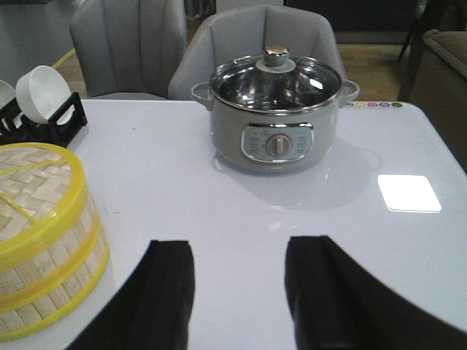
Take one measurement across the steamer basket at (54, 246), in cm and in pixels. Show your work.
Physical size ~ 22.6 cm
Edge pixels: (54, 146), (54, 322)
Size in pixels = 322 - 146 = 176 px
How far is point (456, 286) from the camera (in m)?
0.476
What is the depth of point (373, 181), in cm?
64.4
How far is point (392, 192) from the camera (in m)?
0.621
